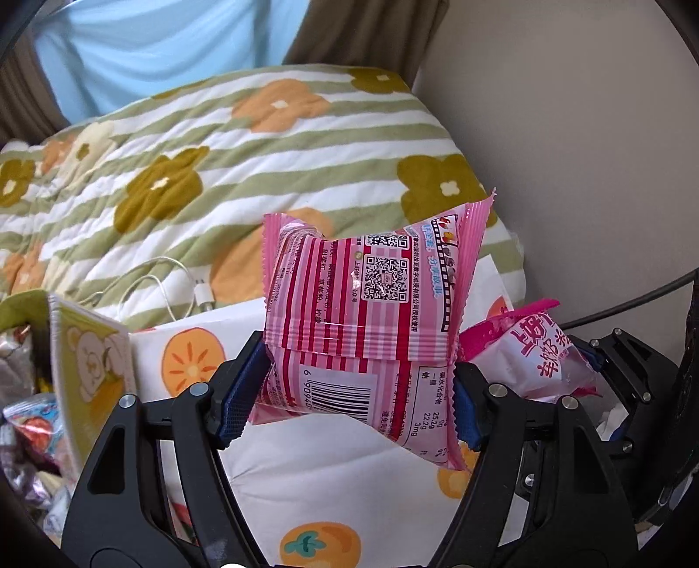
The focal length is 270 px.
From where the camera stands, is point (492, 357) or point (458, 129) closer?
point (492, 357)

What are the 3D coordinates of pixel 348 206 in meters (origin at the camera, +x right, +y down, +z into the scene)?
(-0.004, -0.130, 0.563)

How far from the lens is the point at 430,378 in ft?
0.27

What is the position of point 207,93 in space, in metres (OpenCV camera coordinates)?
(-0.465, -0.568, 0.652)

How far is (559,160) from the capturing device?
50.9cm

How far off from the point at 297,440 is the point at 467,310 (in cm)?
23.6

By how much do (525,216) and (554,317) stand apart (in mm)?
318

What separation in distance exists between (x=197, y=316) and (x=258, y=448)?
6.19 inches

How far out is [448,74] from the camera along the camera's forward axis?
78.1cm

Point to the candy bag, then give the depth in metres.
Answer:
[533, 350], 0.121 metres

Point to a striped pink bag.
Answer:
(367, 315)

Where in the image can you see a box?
(88, 363)

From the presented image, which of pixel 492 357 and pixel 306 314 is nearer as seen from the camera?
pixel 306 314

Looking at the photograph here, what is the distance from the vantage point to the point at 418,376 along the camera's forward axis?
0.08 m

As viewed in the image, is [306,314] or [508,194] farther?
[508,194]

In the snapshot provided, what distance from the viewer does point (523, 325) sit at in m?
0.13

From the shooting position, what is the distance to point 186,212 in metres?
0.49

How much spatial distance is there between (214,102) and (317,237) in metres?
0.84

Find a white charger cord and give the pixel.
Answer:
(205, 293)

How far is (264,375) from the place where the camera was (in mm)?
99

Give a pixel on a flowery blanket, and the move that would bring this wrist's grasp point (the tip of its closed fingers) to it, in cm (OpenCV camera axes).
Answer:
[219,175], offset (-30.4, -24.8, 41.6)

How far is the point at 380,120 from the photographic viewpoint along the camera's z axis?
2.309 ft
